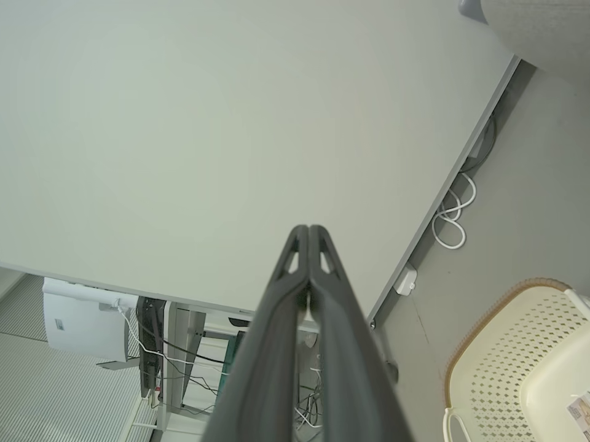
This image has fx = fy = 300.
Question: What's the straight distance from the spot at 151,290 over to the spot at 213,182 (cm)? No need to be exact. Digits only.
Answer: 44

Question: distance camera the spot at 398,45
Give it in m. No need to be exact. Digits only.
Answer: 0.58

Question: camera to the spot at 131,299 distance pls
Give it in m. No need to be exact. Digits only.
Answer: 1.03

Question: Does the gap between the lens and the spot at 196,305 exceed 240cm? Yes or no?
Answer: No

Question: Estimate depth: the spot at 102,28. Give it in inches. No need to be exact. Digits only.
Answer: 23

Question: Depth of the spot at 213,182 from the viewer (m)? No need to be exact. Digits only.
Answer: 0.75

